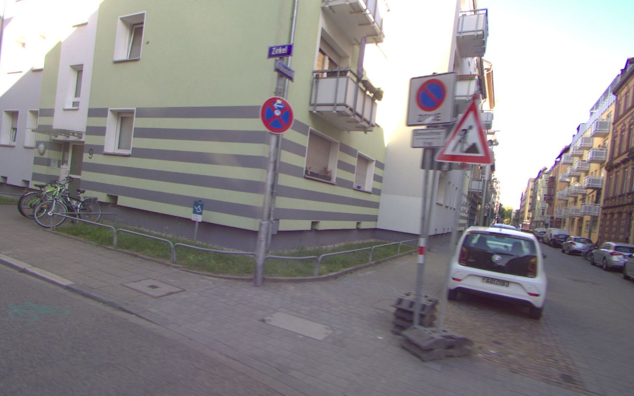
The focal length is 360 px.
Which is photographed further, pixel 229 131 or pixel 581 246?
pixel 581 246

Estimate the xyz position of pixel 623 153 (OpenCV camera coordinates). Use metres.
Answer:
(27.07, -3.80, 33.12)

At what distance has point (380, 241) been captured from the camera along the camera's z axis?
16.5 meters

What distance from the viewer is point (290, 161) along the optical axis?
9.41m

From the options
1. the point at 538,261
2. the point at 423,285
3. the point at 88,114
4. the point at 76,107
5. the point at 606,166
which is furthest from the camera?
the point at 606,166

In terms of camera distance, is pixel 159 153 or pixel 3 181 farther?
pixel 3 181

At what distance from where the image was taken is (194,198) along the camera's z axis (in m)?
9.29

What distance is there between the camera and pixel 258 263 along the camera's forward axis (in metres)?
7.91

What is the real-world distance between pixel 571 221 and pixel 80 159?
6010 centimetres

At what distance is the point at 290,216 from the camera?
9.66 meters

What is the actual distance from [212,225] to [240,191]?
126 centimetres

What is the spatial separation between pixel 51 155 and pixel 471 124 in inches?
549

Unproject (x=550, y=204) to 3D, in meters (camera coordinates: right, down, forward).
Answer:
(47.85, 1.36, 76.12)

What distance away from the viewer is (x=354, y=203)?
45.4 ft

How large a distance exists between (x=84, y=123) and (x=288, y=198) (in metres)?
7.56

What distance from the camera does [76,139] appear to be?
1183 centimetres

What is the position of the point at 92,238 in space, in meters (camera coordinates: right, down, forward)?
(-5.02, 0.87, 7.98)

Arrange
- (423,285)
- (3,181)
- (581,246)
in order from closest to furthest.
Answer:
(423,285), (3,181), (581,246)

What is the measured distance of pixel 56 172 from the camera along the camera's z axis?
12.8 metres

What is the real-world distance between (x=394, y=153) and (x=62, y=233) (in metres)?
12.8

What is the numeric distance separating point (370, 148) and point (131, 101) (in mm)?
8780

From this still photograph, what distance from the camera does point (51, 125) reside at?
12.5m

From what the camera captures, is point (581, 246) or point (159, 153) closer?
point (159, 153)
